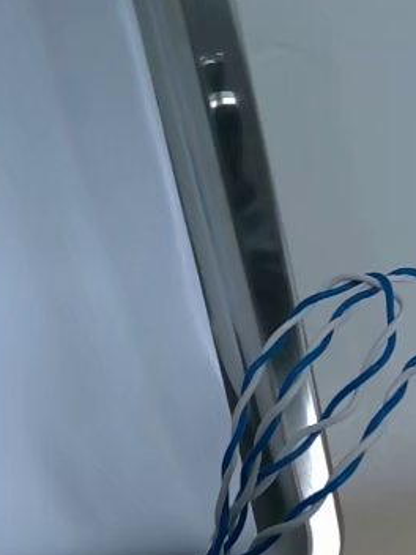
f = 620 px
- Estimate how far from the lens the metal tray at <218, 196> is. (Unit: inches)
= 6.3
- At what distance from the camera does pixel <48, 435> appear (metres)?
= 0.196
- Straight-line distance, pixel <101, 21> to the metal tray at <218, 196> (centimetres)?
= 5.8
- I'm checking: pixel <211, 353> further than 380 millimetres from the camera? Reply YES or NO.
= NO.
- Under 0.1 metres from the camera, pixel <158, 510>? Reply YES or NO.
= NO.
